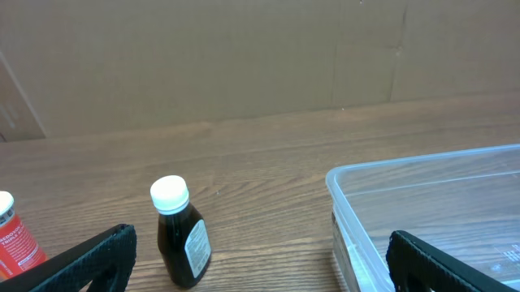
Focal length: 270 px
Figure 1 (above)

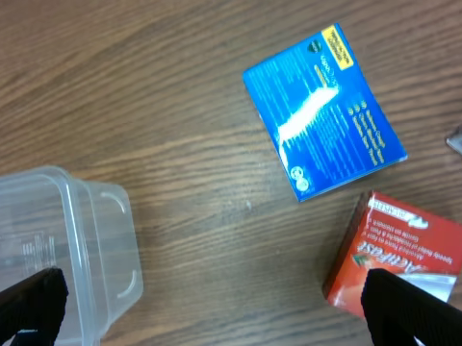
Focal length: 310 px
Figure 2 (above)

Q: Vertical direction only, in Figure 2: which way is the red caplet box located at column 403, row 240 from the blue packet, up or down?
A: down
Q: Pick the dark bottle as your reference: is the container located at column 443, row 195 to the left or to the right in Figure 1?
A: right
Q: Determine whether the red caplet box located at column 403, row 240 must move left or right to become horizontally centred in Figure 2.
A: left
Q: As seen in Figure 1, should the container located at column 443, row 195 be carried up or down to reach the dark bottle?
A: down
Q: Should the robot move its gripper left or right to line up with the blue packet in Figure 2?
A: right
